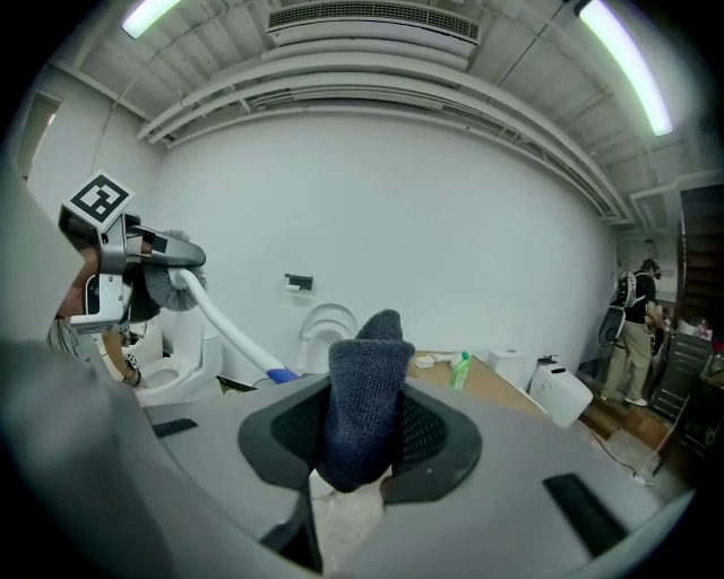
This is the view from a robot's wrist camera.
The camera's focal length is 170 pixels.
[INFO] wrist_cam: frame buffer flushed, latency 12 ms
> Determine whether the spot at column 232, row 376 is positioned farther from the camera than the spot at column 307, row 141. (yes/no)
yes
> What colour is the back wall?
The back wall is white.
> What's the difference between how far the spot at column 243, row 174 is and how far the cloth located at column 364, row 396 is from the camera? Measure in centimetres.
95.5 cm
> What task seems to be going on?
Someone seems to be cleaning a toilet area.
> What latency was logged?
12 ms
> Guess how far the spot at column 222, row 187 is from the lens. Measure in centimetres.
103.9 cm
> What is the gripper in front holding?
It is holding a dark blue-grey cloth.
